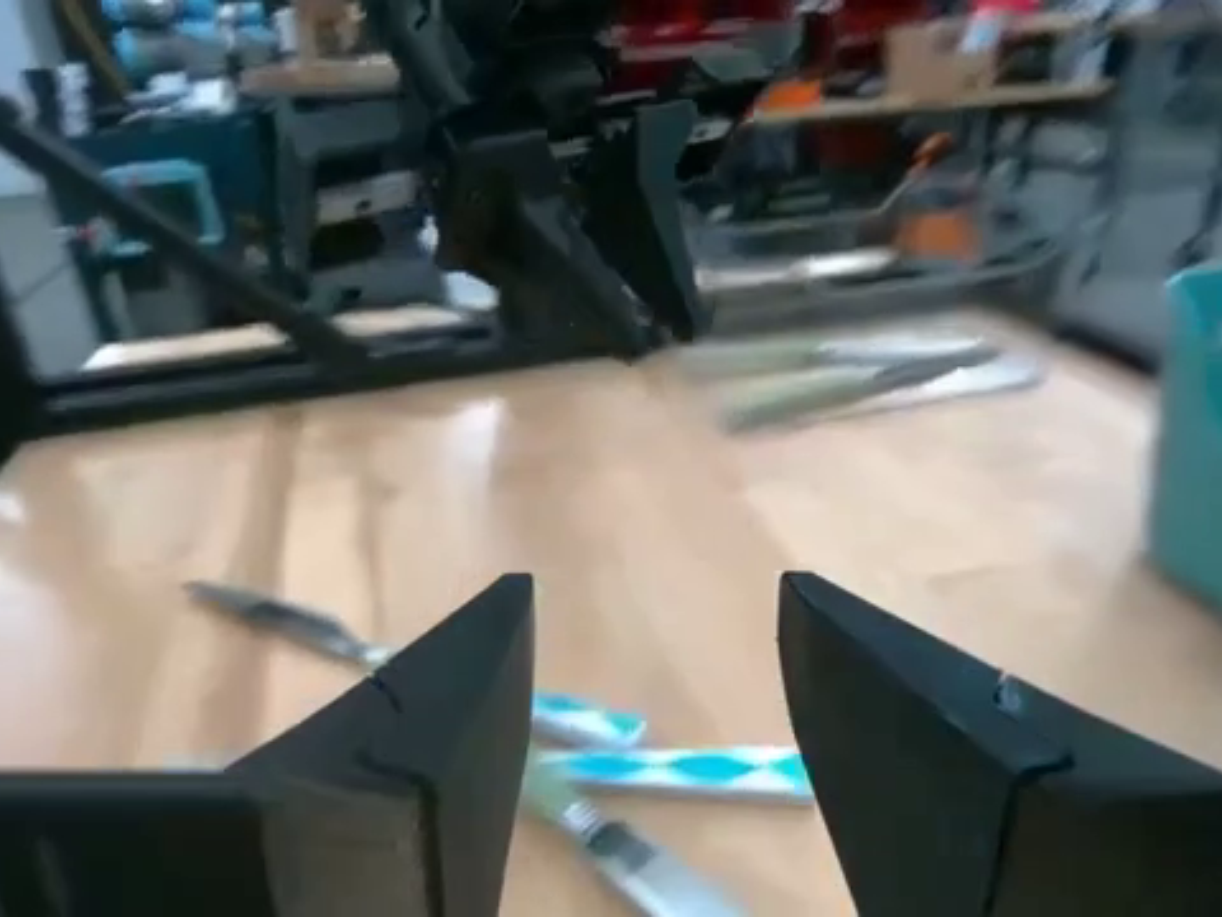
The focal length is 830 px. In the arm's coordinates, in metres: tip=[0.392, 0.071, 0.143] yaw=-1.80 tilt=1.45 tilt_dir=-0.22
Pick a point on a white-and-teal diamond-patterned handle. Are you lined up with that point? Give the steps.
White-and-teal diamond-patterned handle: pixel (737, 773)
Going straight down, the gripper lands: below the image
Error right in the image ≈ 0.029 m
Error up in the image ≈ 0.106 m
Image right, in the arm's axes = (cos(yaw), sin(yaw)) = (cos(-1.80), sin(-1.80)) = (-0.227, -0.974)
Image up, in the arm's axes = (-sin(yaw), cos(yaw)) = (0.974, -0.227)
Move = error right × image right + error up × image up = 0.029 × (-0.227, -0.974) + 0.106 × (0.974, -0.227) = (0.097, -0.052) m
New position = tip + move = (0.392, 0.071) + (0.097, -0.052) = (0.489, 0.019) m
Length of the move = √(0.097² + (-0.052)²) = 0.110 m
Lined up (within 0.02 m)? 0.110 ≥ 0.02, so no
